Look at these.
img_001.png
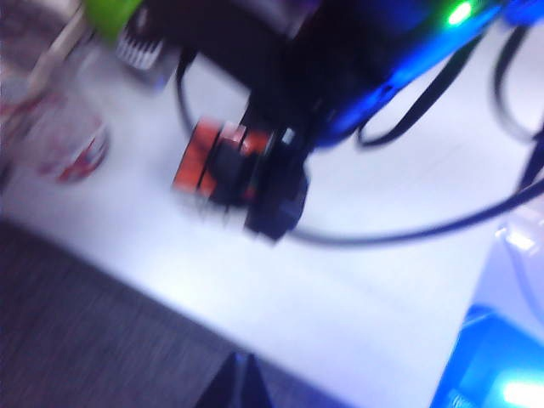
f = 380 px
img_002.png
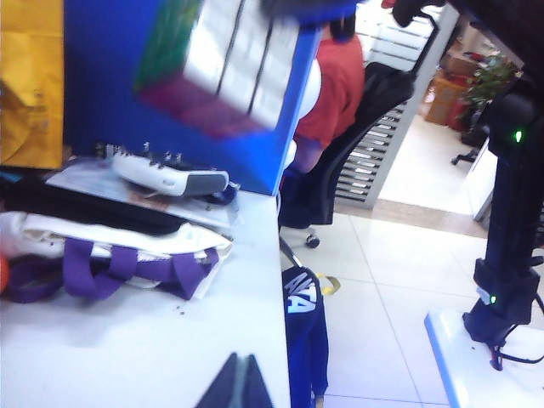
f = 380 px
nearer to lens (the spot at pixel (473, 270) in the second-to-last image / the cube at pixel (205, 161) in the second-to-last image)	cube at pixel (205, 161) in the second-to-last image
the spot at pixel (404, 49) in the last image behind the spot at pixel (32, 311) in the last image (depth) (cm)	146
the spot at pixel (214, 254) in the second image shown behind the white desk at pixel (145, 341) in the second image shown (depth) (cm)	12
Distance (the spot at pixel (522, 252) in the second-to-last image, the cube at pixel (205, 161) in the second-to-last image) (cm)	112
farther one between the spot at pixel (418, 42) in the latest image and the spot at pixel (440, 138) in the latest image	spot at pixel (440, 138) in the latest image
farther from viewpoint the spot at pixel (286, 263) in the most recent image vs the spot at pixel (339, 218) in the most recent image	spot at pixel (339, 218) in the most recent image
